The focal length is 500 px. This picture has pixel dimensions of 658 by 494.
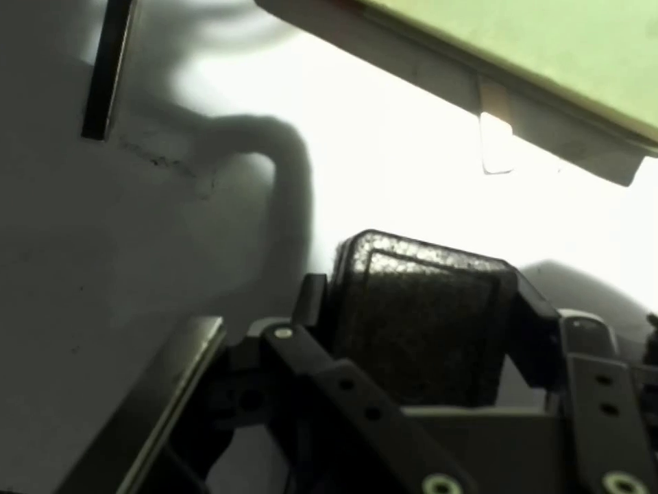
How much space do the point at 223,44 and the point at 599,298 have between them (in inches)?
6.07

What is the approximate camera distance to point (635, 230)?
0.164 m

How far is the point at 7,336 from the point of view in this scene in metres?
0.192

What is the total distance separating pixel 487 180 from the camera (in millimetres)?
170

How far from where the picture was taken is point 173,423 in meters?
0.089

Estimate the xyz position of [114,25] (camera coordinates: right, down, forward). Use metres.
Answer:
(-0.079, -0.082, 0.185)

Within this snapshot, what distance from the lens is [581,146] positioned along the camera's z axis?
165 mm

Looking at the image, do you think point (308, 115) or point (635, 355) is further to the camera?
point (308, 115)

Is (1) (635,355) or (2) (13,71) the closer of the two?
(1) (635,355)

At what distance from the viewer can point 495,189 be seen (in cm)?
17.0

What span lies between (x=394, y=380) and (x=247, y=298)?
0.061 metres

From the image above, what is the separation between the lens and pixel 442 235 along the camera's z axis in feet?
0.571

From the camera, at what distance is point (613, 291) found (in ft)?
0.540

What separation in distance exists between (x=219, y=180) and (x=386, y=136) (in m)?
0.062

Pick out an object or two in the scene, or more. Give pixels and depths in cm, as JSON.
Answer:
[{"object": "narrow dark strip", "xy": [107, 68], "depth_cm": 18.6}]

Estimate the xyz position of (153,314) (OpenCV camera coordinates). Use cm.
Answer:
(-6.5, 2.5, 18.6)

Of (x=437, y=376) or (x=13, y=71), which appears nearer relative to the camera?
(x=437, y=376)

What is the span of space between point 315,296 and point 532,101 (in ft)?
0.317
